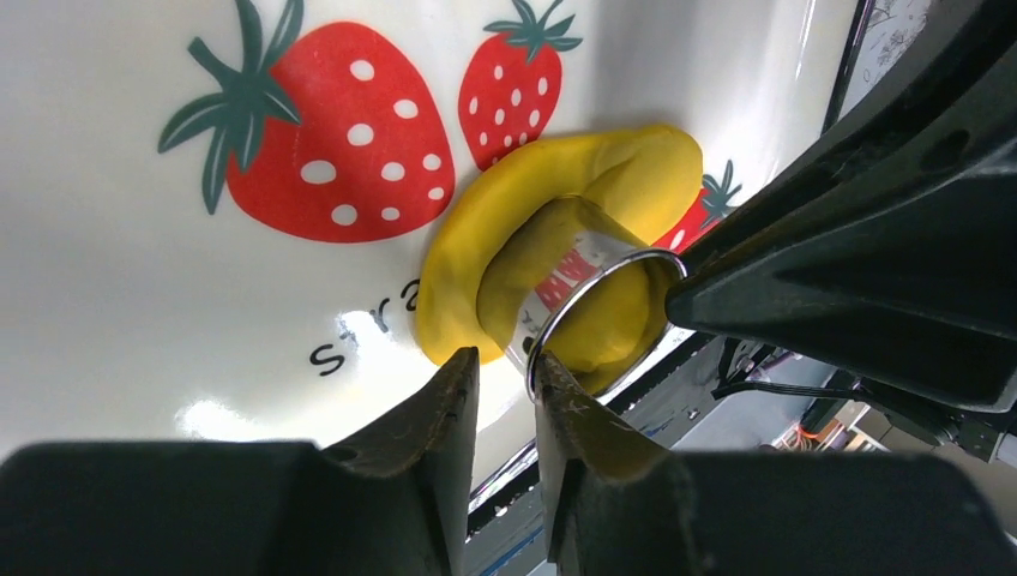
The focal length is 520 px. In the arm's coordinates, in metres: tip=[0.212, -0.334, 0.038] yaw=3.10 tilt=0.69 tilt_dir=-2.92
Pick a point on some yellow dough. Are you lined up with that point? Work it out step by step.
Yellow dough: pixel (630, 168)
Spot straight below the gripper: (466, 323)
Error right in the picture ≈ 0.066 m
Error up in the picture ≈ 0.033 m
Picture right, in the arm's axes = (cos(yaw), sin(yaw)) = (cos(3.10), sin(3.10)) = (-0.999, 0.042)
Picture up, in the arm's axes = (-sin(yaw), cos(yaw)) = (-0.042, -0.999)
Move = error right × picture right + error up × picture up = 0.066 × (-0.999, 0.042) + 0.033 × (-0.042, -0.999) = (-0.067, -0.030) m
Target = tip + move = (0.212, -0.334) + (-0.067, -0.030) = (0.145, -0.364) m
Distance to move = √((-0.067)² + (-0.030)²) = 0.073 m
Lined up (within 0.02 m)? 0.073 ≥ 0.02, so no
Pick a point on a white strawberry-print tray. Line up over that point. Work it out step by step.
White strawberry-print tray: pixel (248, 141)
Spot straight below the gripper: (466, 323)
Error right in the picture ≈ -0.043 m
Error up in the picture ≈ 0.070 m
Picture right, in the arm's axes = (cos(yaw), sin(yaw)) = (cos(3.10), sin(3.10)) = (-0.999, 0.042)
Picture up, in the arm's axes = (-sin(yaw), cos(yaw)) = (-0.042, -0.999)
Move = error right × picture right + error up × picture up = -0.043 × (-0.999, 0.042) + 0.070 × (-0.042, -0.999) = (0.040, -0.072) m
Target = tip + move = (0.212, -0.334) + (0.040, -0.072) = (0.252, -0.406) m
Distance to move = √(0.040² + (-0.072)²) = 0.082 m
Lined up already (within 0.02 m)? 0.082 ≥ 0.02, so no
